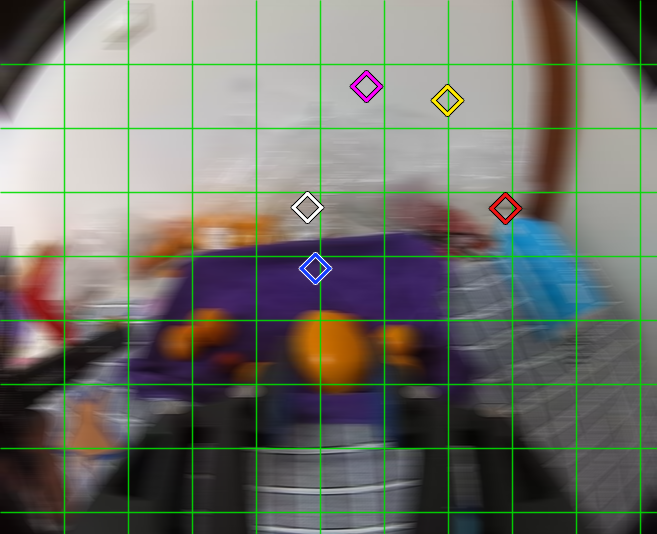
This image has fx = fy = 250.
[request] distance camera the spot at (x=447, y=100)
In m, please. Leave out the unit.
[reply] 0.320
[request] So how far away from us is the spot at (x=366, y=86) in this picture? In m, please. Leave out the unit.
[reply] 0.318
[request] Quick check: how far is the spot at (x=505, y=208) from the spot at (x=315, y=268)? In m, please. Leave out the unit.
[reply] 0.361
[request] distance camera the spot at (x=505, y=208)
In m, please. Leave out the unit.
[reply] 0.372
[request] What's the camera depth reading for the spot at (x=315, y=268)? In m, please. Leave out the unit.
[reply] 0.333
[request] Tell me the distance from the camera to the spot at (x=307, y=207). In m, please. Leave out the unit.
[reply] 0.336
